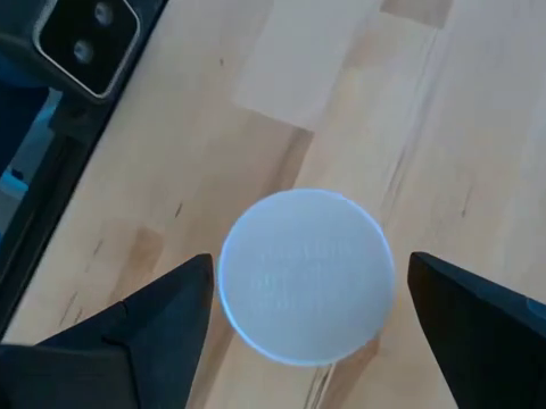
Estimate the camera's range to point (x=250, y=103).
6.8 inches

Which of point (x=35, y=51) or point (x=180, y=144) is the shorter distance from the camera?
point (x=35, y=51)

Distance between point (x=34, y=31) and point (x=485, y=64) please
7.3 inches

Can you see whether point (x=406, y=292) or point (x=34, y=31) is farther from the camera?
point (x=406, y=292)

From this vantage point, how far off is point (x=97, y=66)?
6.1 inches

